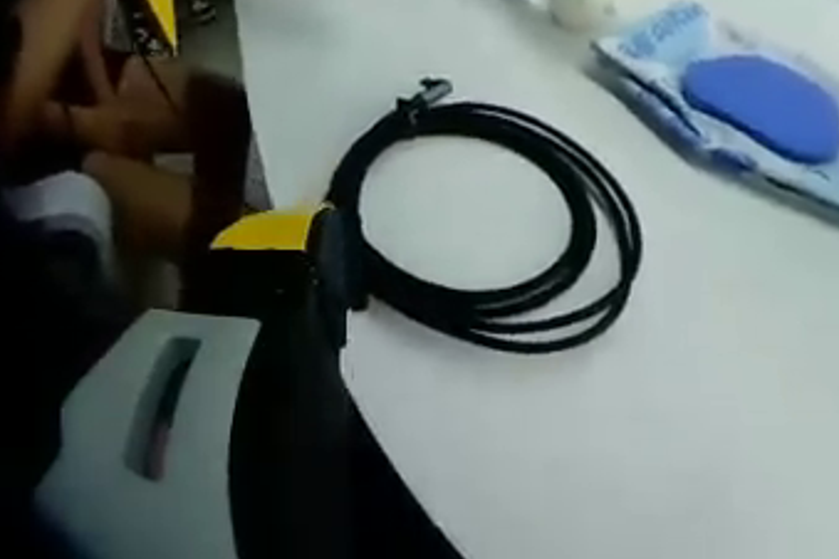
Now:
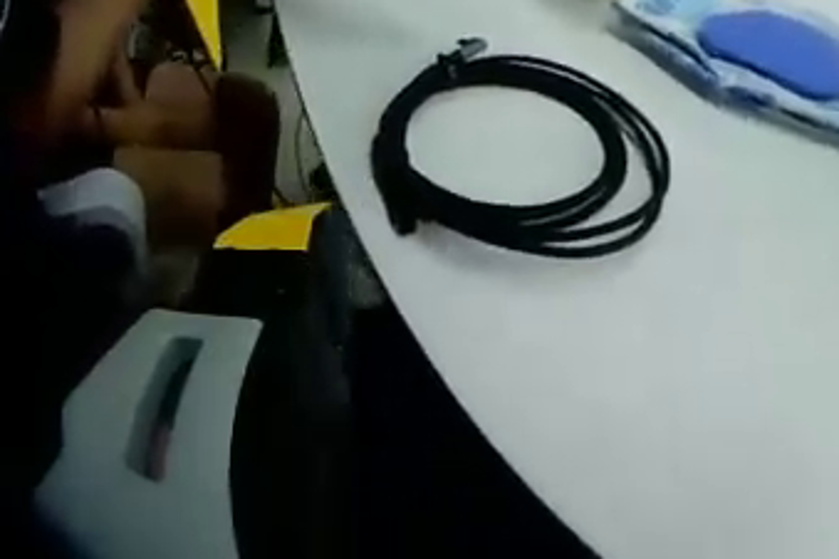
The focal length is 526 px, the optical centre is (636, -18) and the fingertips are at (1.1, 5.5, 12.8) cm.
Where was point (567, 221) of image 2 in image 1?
[525, 308]
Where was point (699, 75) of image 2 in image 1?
[679, 132]
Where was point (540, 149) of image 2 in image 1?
[502, 216]
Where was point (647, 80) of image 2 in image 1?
[623, 134]
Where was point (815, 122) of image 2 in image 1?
[801, 192]
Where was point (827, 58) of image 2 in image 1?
[818, 114]
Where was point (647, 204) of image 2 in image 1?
[614, 290]
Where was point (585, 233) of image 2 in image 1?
[543, 325]
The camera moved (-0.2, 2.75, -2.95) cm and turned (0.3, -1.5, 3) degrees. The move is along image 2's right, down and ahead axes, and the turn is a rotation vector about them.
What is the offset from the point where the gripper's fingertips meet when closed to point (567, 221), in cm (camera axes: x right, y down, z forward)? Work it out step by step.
Match in image 1: (525, 308)
Lens distortion: too large to triangulate
Estimated depth ~ 19.5 cm
Right of the camera ~ -2.8 cm
Down from the camera ~ 9.7 cm
Offset = (right, down, depth) - fingertips = (-2.8, 9.7, 19.5) - (1.1, 5.5, 12.8) = (-3.9, 4.2, 6.7) cm
Between the fingers? no
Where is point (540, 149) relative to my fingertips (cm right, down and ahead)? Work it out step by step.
Match in image 1: (502, 216)
Lens distortion: too large to triangulate
Estimated depth ~ 24.4 cm
Right of the camera ~ -4.7 cm
Down from the camera ~ 8.2 cm
Offset = (right, down, depth) - fingertips = (-4.7, 8.2, 24.4) - (1.1, 5.5, 12.8) = (-5.8, 2.7, 11.6) cm
Between the fingers? no
